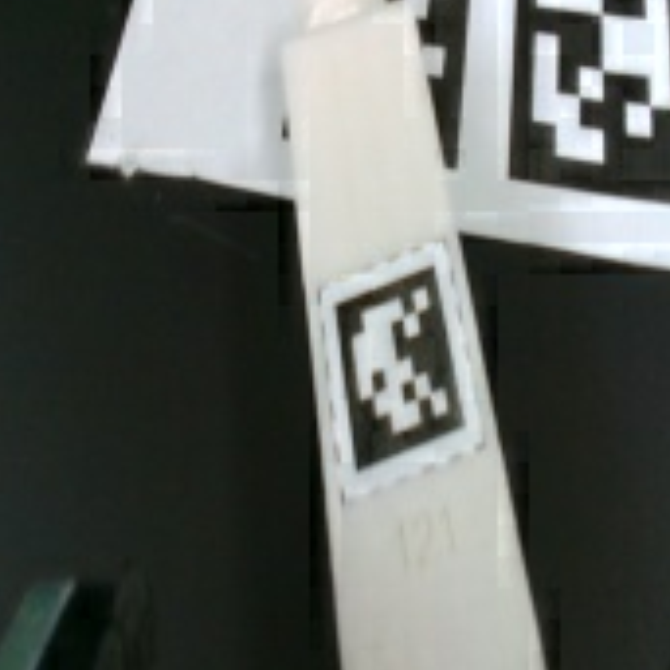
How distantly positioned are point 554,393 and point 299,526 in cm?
6.0

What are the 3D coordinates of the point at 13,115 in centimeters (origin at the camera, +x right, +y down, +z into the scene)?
(-9.1, -3.5, 18.2)

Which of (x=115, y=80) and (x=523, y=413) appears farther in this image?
(x=115, y=80)

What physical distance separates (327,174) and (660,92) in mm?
97

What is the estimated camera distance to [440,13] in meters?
0.177

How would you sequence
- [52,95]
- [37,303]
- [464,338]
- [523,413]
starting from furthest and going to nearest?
[52,95], [37,303], [523,413], [464,338]

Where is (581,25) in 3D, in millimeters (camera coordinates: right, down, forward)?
(70, -49, 170)

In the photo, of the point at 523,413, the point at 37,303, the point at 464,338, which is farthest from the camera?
the point at 37,303

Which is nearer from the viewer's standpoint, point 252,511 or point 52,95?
point 252,511

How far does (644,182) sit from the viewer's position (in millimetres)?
153

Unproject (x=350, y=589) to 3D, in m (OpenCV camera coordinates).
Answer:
(0.003, 0.023, 0.100)

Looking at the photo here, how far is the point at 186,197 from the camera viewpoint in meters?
0.167

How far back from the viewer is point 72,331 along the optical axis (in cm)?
15.8

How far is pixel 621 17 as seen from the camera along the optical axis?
0.556 feet

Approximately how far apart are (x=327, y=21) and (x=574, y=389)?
0.074 meters

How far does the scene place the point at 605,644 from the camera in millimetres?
122

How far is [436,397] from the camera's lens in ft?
0.356

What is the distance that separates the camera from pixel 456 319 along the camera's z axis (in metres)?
0.113

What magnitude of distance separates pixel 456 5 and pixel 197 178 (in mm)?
79

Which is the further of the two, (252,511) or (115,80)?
(115,80)

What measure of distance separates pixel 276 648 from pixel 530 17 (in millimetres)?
119

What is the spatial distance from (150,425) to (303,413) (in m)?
0.036

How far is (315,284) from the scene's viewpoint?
119mm
